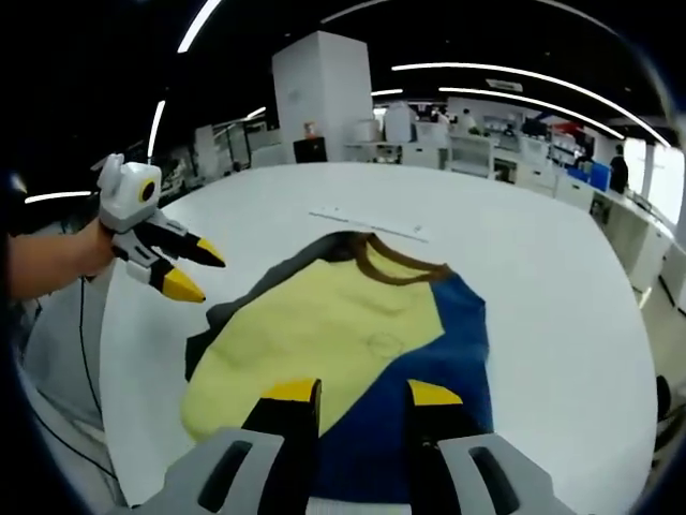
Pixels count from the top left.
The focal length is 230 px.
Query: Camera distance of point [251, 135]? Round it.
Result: Close to 447 centimeters.
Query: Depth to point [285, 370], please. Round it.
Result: Close to 17 centimeters.
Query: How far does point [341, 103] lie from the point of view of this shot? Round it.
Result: Approximately 229 centimeters.
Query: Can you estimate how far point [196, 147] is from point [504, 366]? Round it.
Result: It's about 637 centimeters.
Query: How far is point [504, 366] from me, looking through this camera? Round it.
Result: Approximately 16 centimeters.
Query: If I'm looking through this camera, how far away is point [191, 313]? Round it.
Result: The camera is 26 centimeters from point [191, 313].
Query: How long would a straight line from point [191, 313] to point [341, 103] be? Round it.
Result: Estimated: 302 centimeters.
